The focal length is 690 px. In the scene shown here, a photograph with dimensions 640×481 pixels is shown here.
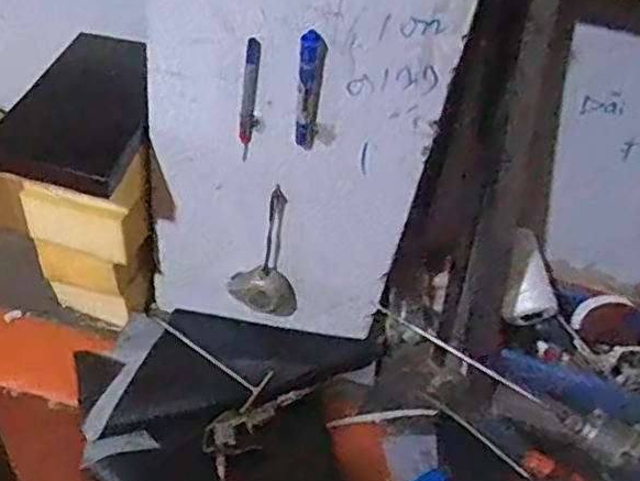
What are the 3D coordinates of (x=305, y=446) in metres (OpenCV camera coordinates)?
(-0.022, 0.265, 0.896)

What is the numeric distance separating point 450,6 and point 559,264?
49.7cm

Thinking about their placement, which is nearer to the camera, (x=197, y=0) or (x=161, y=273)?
(x=197, y=0)

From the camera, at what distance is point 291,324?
99.3 cm

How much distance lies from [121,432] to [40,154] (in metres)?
0.421

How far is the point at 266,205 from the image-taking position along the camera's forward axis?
835 millimetres

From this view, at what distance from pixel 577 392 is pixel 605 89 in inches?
15.09

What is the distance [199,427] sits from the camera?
876 mm

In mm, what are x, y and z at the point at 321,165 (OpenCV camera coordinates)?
(0, -85, 789)

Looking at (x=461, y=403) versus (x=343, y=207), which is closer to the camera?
(x=343, y=207)

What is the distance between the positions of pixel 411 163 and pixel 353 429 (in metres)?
0.382

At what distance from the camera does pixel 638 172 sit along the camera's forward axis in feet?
3.209

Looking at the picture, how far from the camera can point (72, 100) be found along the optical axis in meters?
0.959

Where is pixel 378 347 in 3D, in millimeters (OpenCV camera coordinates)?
(79, 150, 998)

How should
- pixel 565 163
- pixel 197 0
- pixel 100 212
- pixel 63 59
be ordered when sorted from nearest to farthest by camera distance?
pixel 197 0 → pixel 100 212 → pixel 63 59 → pixel 565 163

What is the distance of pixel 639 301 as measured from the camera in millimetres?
1041

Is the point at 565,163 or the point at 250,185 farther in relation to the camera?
the point at 565,163

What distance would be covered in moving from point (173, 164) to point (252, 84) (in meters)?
0.162

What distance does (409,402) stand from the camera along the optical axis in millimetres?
979

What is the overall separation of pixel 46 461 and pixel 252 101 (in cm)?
50.6

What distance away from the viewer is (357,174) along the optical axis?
799mm

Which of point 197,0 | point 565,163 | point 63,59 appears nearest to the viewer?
point 197,0

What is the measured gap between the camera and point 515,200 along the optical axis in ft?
3.091
